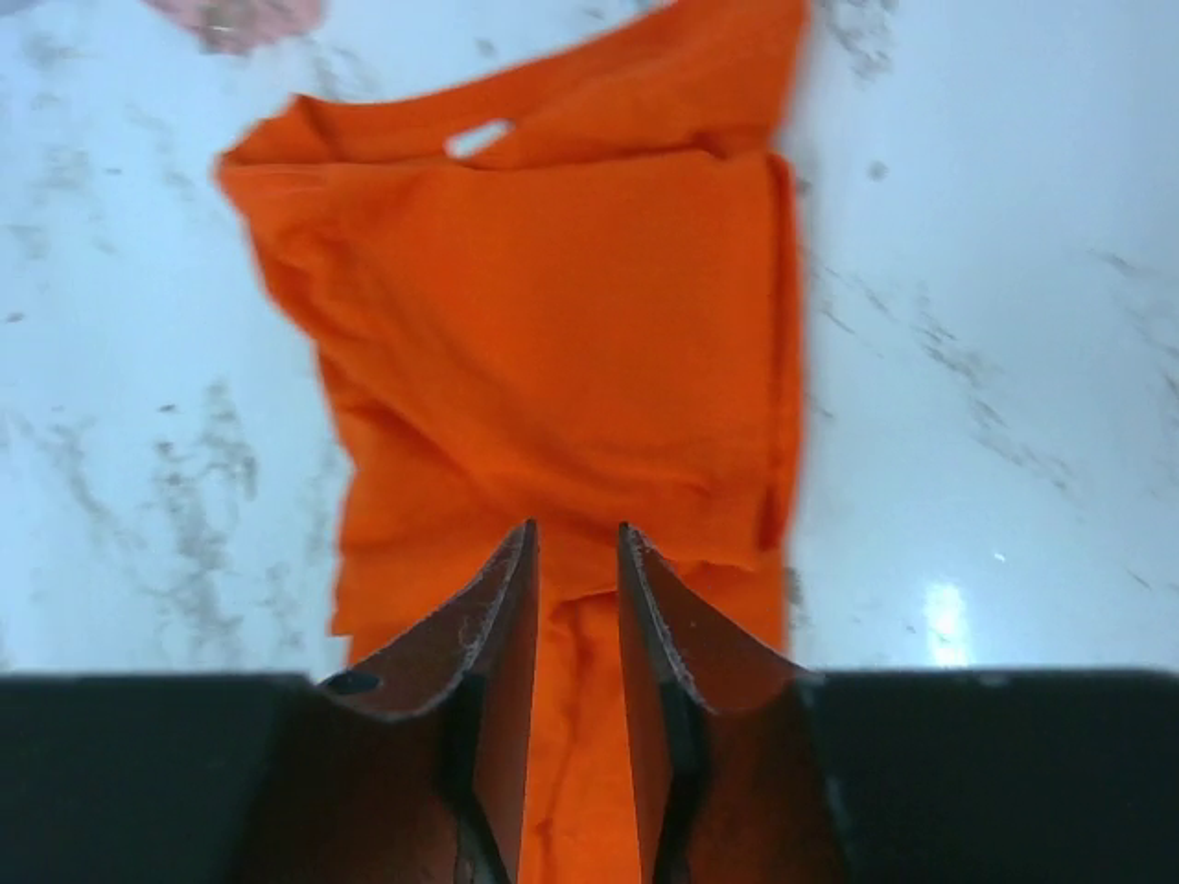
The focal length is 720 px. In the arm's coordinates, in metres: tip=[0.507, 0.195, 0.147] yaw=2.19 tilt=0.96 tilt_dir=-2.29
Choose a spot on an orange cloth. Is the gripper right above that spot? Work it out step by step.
Orange cloth: pixel (549, 317)
Spot straight below the gripper: (680, 518)
Error right in the image: about -0.050 m
Error up in the image: about 0.078 m
Image right, in the arm's axes = (cos(yaw), sin(yaw)) = (cos(2.19), sin(2.19)) = (-0.580, 0.814)
Image up, in the arm's axes = (-sin(yaw), cos(yaw)) = (-0.814, -0.580)
Move = error right * image right + error up * image up = -0.050 * (-0.580, 0.814) + 0.078 * (-0.814, -0.580) = (-0.034, -0.086) m
Target = tip + move = (0.507, 0.195) + (-0.034, -0.086) = (0.473, 0.109) m
Distance to move = sqrt((-0.034)^2 + (-0.086)^2) = 0.092 m
Lined up (within 0.02 m)? 0.092 >= 0.02, so no
